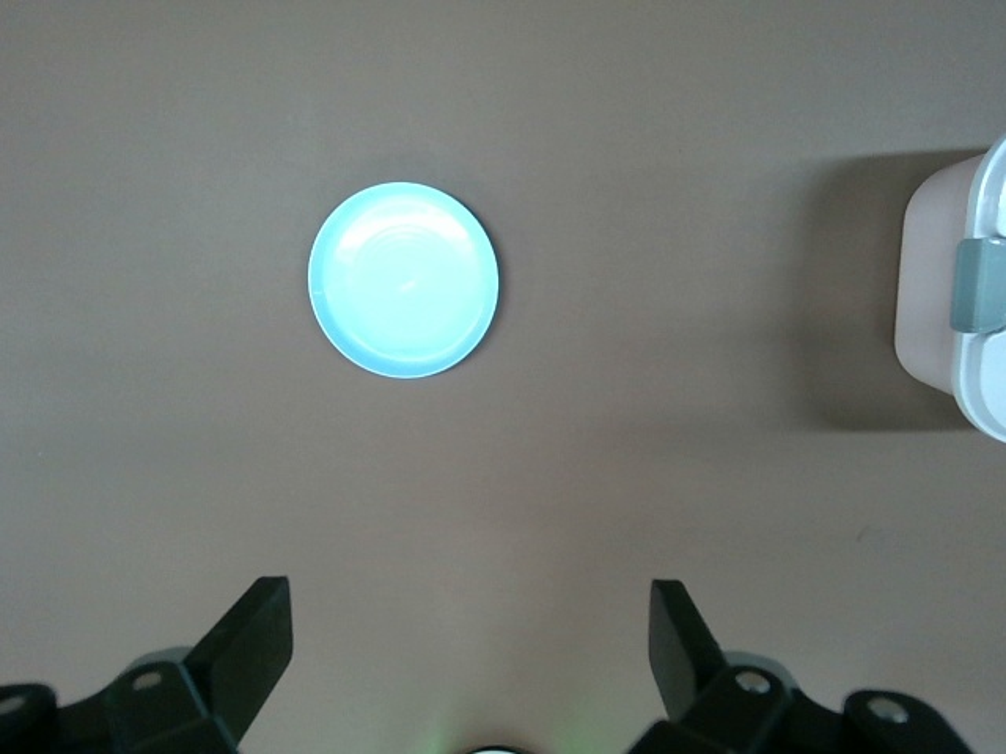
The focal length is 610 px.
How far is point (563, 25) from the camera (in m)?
0.545
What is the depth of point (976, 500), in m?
0.598
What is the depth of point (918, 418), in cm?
58.7
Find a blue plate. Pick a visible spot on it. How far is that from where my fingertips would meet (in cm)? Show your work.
Where the fingertips would meet: at (469, 613), depth ≈ 16.4 cm
Blue plate: at (403, 274), depth ≈ 59.6 cm
Ahead = object depth − fingertip depth = 59.6 − 16.4 = 43.2 cm
Right of the fingertips ≈ -9.2 cm
Down from the fingertips ≈ -16.9 cm
Distance = √(ahead² + right² + down²) = √(43.2² + (-9.2)² + (-16.9)²) = 47.3 cm
